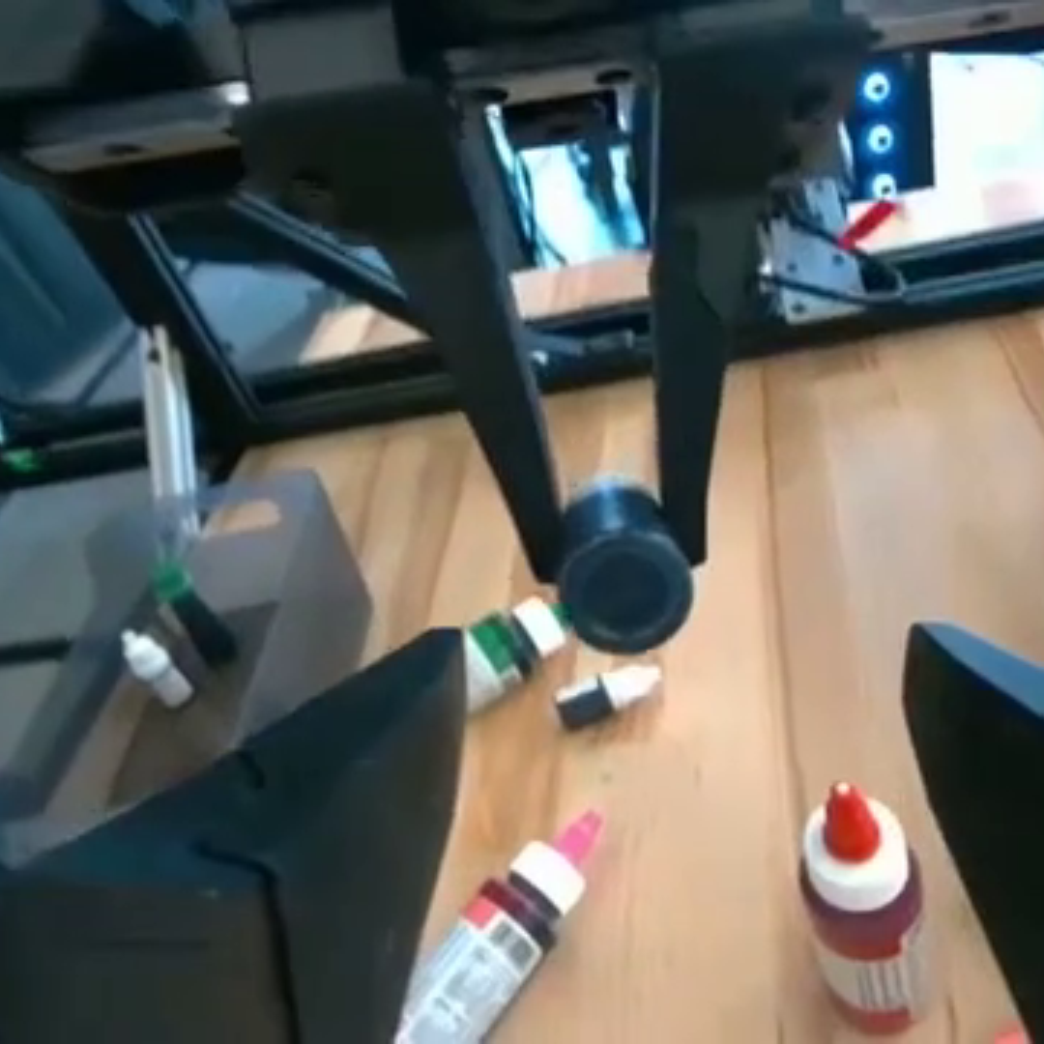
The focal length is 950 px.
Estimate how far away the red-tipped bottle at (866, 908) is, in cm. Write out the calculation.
Physical size ≈ 3.0 cm
Edge pixels: (813, 919), (921, 897)
Apparent size = √((921 - 813)² + (919 - 897)²) = 110 px
Distance from the camera = focal length · physical size / apparent size = 950 · 3.0 / 110 = 25.9 cm
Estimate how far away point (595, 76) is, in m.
0.15
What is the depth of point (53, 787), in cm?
44.2
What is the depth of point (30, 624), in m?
2.14
